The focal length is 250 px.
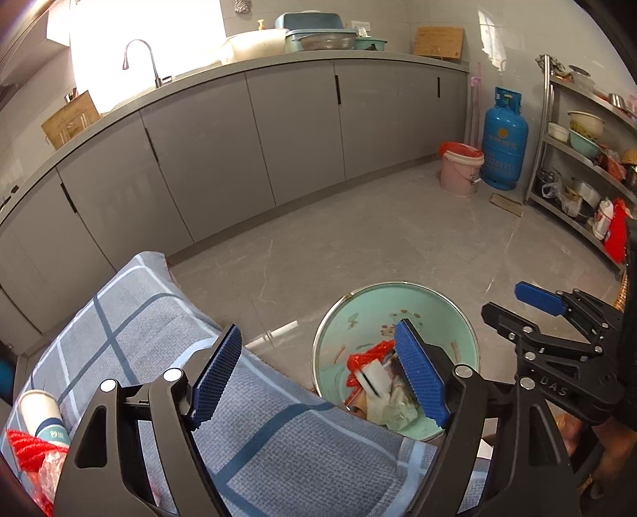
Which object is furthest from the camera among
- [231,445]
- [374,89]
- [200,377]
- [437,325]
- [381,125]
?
[381,125]

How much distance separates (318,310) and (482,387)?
765mm

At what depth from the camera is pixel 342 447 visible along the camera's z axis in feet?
0.439

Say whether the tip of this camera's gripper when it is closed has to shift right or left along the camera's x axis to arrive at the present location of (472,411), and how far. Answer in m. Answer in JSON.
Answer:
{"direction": "right", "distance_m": 0.048}

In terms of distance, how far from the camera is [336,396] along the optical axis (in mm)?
374

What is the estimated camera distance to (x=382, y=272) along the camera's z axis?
89.8 centimetres

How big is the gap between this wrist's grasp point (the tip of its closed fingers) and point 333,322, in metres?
0.195

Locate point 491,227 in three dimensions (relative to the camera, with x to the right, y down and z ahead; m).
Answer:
(0.877, -0.169, 0.995)

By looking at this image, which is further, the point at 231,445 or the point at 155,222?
the point at 155,222

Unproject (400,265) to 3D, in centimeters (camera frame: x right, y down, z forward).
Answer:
(32.7, 1.5, 91.1)

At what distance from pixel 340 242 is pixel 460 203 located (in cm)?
74.1

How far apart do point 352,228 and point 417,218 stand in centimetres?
32.9

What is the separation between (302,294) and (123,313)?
2.183 ft

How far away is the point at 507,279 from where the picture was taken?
0.772 metres

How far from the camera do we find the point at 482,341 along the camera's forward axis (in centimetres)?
62.6

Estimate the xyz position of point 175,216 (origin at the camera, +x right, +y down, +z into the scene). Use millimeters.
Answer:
(-600, -190, 925)

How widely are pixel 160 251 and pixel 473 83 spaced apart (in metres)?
2.072

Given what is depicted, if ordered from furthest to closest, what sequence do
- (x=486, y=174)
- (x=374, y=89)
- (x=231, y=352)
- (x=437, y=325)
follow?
(x=486, y=174) > (x=374, y=89) > (x=437, y=325) > (x=231, y=352)

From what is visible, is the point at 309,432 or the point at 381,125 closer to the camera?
the point at 309,432

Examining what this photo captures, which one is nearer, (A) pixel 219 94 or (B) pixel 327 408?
(B) pixel 327 408

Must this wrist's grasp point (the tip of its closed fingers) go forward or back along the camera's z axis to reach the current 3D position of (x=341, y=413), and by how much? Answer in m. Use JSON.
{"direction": "forward", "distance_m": 0.069}

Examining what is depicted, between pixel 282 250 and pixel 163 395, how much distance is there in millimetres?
1000

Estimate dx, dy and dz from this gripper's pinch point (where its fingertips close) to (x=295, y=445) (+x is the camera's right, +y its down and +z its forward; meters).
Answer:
(-0.013, 0.091, 0.003)

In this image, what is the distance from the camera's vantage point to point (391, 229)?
1.065m

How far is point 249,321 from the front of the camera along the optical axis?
81.3 cm

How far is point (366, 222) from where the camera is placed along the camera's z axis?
1.123 metres

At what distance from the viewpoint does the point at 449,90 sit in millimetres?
1199
